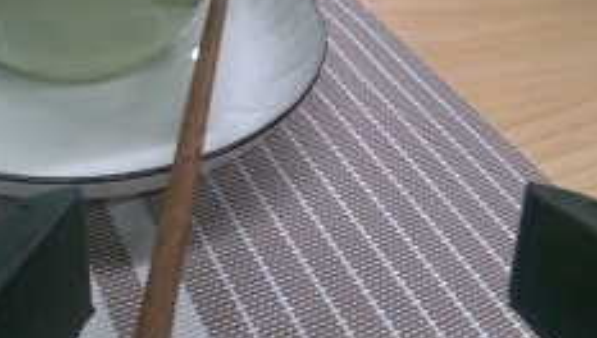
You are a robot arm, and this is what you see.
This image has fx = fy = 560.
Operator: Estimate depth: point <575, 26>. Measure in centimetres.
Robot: About 33.1 centimetres
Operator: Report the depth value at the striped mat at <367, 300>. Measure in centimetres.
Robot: About 17.0 centimetres
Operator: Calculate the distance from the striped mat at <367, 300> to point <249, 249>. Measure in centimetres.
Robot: About 3.9 centimetres
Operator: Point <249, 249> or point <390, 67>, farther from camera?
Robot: Point <390, 67>
